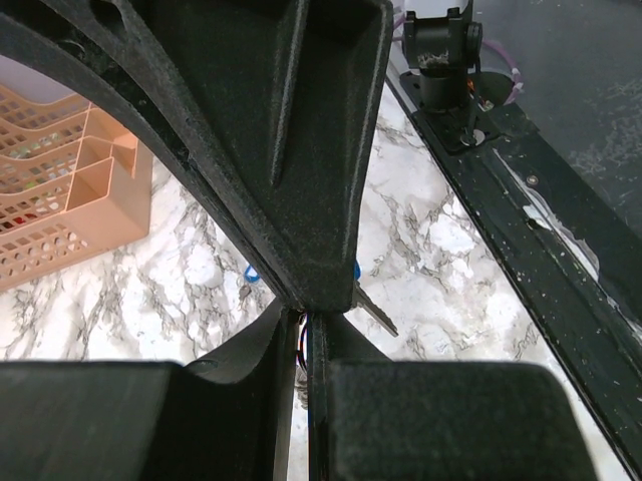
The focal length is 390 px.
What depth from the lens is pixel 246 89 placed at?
0.09 metres

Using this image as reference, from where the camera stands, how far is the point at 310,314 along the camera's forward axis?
0.10 m

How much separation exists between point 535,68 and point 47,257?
74.8 centimetres

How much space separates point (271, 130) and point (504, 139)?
0.49m

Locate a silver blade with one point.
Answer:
(373, 312)

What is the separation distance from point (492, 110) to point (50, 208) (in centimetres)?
66.5

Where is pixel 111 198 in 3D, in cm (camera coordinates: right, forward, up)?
(-27.8, 50.9, 6.1)

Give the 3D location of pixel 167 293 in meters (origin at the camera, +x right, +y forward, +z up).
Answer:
(-0.202, 0.501, -0.060)

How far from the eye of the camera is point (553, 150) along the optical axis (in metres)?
0.47

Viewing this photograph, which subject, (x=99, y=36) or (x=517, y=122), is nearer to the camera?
(x=99, y=36)

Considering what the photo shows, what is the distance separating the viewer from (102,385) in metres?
0.03

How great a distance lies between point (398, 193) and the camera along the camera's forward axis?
0.49 meters

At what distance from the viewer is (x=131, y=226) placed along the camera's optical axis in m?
0.55

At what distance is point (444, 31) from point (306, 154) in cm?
43.0

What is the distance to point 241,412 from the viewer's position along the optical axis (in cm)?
4.7

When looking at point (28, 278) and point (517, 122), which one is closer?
point (517, 122)

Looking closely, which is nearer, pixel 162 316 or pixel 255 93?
pixel 255 93

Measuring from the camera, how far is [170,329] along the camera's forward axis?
18.41 inches
